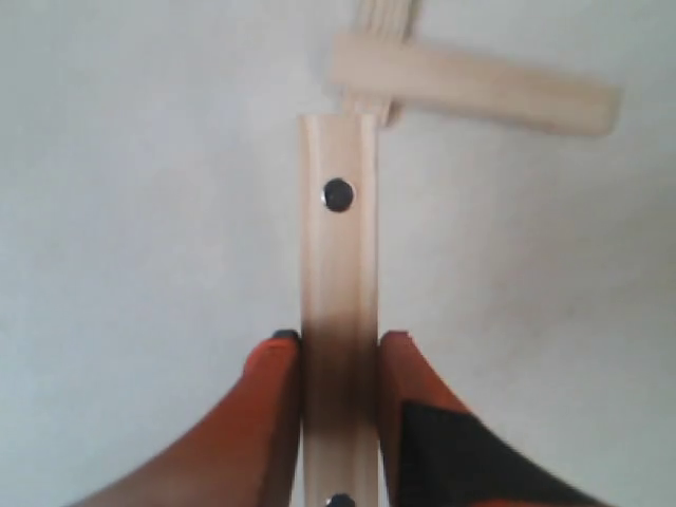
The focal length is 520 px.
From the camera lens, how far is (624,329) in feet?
0.650

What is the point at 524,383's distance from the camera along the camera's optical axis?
195 mm

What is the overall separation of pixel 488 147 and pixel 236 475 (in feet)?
0.518

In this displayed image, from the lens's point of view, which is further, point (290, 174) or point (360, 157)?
point (290, 174)

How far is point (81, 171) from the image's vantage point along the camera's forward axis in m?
0.182

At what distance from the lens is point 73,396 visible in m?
0.183

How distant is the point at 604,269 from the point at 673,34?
0.092 m

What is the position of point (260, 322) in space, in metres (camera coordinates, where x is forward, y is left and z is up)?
(0.187, 0.027, -0.033)

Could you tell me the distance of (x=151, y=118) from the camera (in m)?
0.183

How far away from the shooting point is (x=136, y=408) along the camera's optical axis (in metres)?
0.184

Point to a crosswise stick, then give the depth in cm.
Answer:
(472,94), 18.6 cm

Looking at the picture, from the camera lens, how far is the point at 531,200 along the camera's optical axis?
19.5 centimetres

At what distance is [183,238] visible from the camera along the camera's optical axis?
0.607 feet

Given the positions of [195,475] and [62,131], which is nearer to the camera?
[195,475]

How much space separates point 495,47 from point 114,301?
0.164 meters

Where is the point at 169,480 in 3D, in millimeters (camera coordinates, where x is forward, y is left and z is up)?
(62, 20, -30)

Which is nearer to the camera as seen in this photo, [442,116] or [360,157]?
[360,157]

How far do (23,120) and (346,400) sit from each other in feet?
0.502
